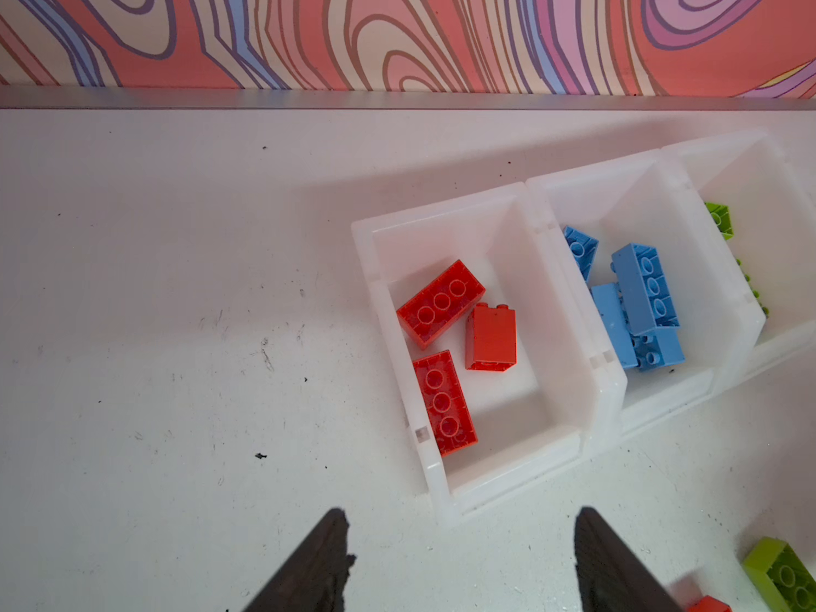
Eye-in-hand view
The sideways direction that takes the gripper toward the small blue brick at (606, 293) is right.
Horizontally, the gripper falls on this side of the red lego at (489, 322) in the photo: left
